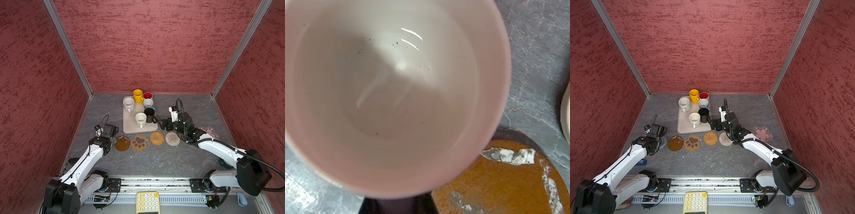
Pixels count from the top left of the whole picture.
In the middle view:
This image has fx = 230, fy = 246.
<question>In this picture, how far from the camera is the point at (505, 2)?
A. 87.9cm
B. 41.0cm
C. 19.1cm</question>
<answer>C. 19.1cm</answer>
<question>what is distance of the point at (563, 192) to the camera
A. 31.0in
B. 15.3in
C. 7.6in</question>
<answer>C. 7.6in</answer>
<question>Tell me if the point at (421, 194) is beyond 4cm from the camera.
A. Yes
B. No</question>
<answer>A. Yes</answer>
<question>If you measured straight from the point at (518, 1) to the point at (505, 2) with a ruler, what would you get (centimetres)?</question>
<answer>1.2cm</answer>
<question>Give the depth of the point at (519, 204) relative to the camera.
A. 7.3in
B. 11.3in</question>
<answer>A. 7.3in</answer>
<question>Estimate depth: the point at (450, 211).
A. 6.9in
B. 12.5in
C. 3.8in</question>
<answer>A. 6.9in</answer>
